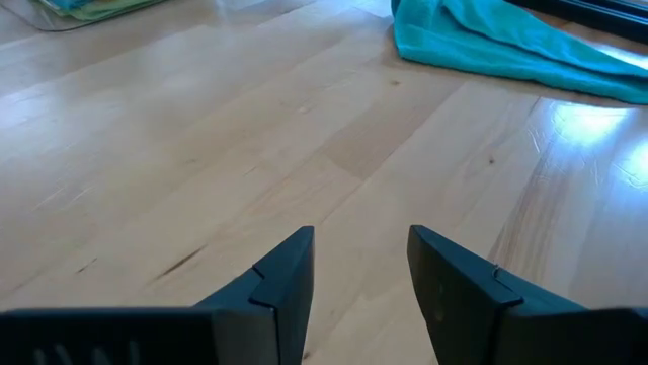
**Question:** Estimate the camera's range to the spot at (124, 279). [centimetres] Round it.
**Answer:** ~18 centimetres.

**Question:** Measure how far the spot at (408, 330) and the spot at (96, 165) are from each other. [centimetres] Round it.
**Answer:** ~24 centimetres.

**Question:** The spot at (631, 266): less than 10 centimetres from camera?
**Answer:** Nope.

